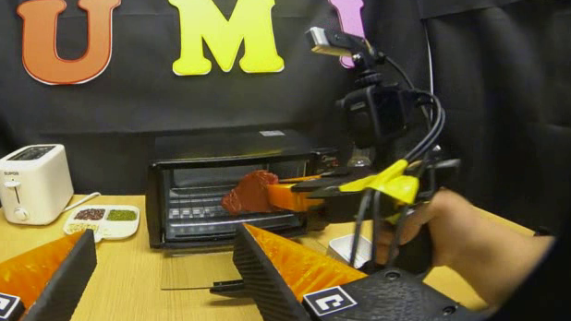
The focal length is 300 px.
Where along the depth axis is the spot at x=56, y=77, counting from the camera in millimeters?
=> Around 566mm.
If you measured straight from the spot at x=215, y=3 to the spot at x=86, y=10 with a ruler, what would you get in millimeters?
=> ~381mm
Which lies at a shorter distance from the camera: the spot at x=120, y=240 or the spot at x=262, y=90?
=> The spot at x=120, y=240 is the nearer one.
depth of the spot at x=86, y=10
(Unit: millimeters)
=> Roughly 556mm from the viewpoint.
